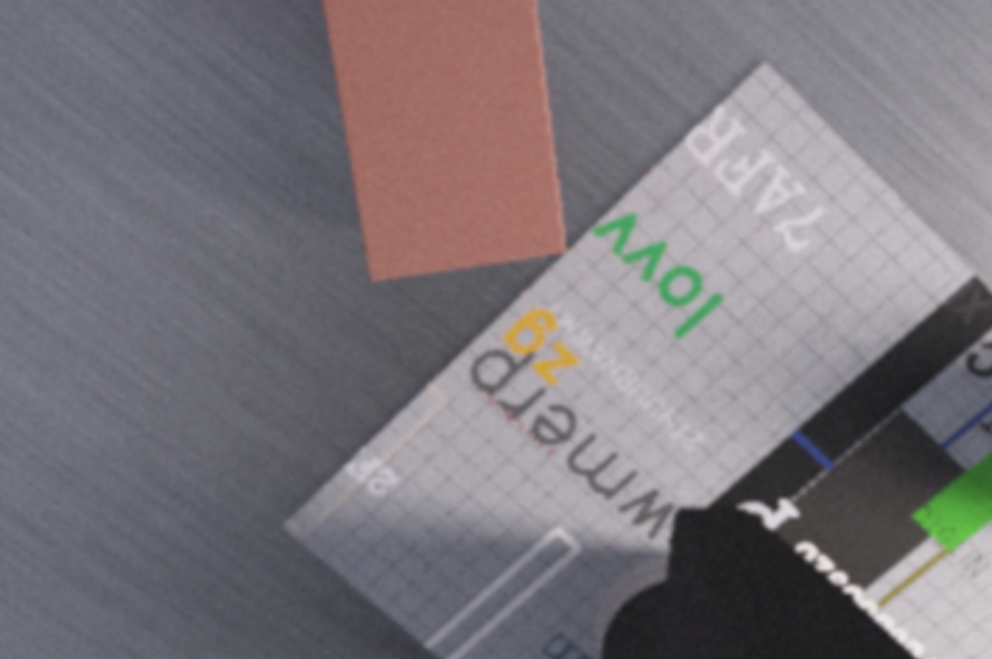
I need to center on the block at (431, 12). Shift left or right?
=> Right.
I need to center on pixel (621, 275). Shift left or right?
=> Right.
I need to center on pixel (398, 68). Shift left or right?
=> Right.
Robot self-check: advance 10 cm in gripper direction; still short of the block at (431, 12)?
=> Yes.
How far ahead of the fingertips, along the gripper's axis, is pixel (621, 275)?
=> 30.7 cm.
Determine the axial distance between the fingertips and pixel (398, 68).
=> 26.5 cm.
